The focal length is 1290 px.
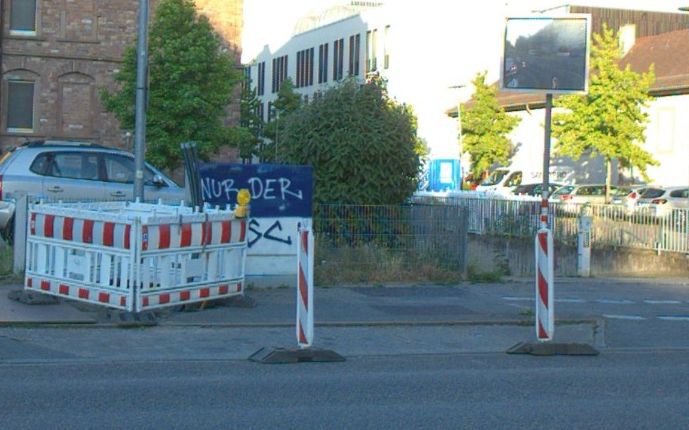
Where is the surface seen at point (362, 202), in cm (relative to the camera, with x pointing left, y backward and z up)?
(-29, -2096, 20)

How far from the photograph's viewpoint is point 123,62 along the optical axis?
47.4 metres

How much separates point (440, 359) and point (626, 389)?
2106 millimetres

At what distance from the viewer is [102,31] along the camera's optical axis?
175ft

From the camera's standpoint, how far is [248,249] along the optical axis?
51.6ft

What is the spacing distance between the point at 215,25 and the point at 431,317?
41492mm

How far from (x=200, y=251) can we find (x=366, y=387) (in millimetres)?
5539

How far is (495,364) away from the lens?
1133 cm

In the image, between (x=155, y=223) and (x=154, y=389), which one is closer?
(x=154, y=389)

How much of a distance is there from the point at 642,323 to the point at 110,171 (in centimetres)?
936

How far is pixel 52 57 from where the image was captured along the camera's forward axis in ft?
173

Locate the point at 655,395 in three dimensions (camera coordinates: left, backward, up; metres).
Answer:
(-2.28, -9.72, -1.26)

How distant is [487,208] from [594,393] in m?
24.2

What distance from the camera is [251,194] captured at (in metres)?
15.4

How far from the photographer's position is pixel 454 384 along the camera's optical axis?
997cm

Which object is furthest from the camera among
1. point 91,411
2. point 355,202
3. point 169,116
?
point 169,116

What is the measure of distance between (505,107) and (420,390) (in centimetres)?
6704

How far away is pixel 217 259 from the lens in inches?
595

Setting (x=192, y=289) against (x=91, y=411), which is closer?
(x=91, y=411)

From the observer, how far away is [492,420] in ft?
27.2

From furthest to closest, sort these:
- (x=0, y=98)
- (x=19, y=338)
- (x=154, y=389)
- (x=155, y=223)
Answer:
1. (x=0, y=98)
2. (x=155, y=223)
3. (x=19, y=338)
4. (x=154, y=389)

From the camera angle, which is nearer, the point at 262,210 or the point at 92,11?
the point at 262,210

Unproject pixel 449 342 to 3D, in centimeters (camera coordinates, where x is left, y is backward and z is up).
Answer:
(-104, -1297, -120)
